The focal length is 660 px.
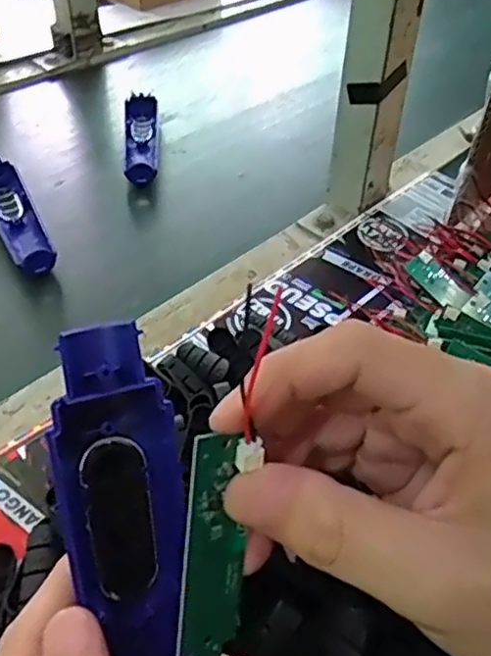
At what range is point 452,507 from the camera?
7.30 inches

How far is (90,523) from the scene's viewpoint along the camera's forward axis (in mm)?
230

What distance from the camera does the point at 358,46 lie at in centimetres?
48.6

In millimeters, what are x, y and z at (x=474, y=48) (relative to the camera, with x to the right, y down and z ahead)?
(313, -379, 838)

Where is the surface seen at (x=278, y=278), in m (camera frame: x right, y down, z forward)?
(0.026, -0.039, 0.510)

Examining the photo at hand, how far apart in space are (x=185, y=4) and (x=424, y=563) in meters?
1.035

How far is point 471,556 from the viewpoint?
0.178 meters

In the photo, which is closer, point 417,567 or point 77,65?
point 417,567

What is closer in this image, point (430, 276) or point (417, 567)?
point (417, 567)

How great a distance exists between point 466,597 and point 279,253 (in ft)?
1.304

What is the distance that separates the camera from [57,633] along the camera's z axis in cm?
21.0

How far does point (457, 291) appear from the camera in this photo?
434mm

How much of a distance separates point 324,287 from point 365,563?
0.334 m

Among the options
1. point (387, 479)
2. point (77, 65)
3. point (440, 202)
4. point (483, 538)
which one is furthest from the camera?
point (77, 65)

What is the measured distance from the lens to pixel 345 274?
0.516 meters

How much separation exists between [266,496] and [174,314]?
32.6cm

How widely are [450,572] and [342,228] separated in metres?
0.406

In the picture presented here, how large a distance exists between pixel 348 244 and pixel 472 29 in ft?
1.536

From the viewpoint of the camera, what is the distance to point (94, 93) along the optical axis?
2.771ft

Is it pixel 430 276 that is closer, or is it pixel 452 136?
pixel 430 276

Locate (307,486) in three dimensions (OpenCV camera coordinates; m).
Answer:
(0.017, 0.043, 0.186)

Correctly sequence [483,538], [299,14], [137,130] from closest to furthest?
[483,538]
[137,130]
[299,14]

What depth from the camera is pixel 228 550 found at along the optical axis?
0.201 m
